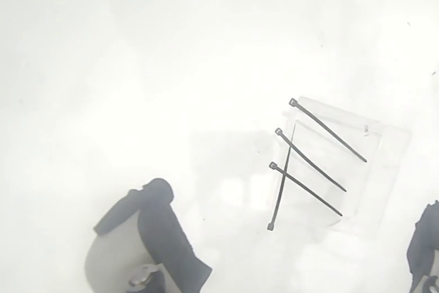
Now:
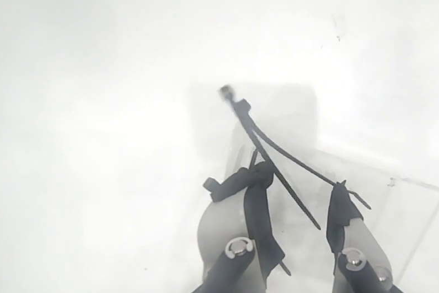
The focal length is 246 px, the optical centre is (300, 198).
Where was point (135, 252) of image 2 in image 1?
[195, 208]
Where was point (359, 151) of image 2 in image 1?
[343, 115]
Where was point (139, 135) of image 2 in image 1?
[198, 119]
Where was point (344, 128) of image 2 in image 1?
[332, 101]
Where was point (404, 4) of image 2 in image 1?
[356, 24]
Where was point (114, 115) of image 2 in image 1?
[181, 107]
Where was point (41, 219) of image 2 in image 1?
[124, 191]
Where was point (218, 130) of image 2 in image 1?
[251, 111]
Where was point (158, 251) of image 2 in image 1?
[211, 204]
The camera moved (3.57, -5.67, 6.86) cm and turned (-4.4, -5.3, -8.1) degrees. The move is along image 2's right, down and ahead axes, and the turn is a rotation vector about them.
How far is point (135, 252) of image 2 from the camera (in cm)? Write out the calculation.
In image 1: (195, 208)
Lens distortion: small
Without the rotation = (195, 208) rotated by (4.4, 5.3, 8.1) degrees = (222, 176)
Shift in x = 222 - 135 = 87 px
Pixels from centre = 222 - 300 = -78 px
Depth = (focal length × move right - pixels from centre × move ahead) / shift = (246 × 3.57 - (-78) × 6.86) / 87 = (878.22 - (-535.08)) / 87 = 1413.3 / 87 = 16.2 cm
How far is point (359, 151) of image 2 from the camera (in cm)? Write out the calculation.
In image 1: (343, 115)
Lens distortion: small
Without the rotation = (343, 115) rotated by (4.4, 5.3, 8.1) degrees = (382, 100)
Shift in y = 100 - 151 = -51 px
Pixels from centre = 100 - 198 = -98 px
Depth = (focal length × move down - pixels from centre × move ahead) / shift = (246 × (-5.67) - (-98) × 6.86) / (-51) = (-1394.82 - (-672.28)) / (-51) = -722.54 / (-51) = 14.2 cm
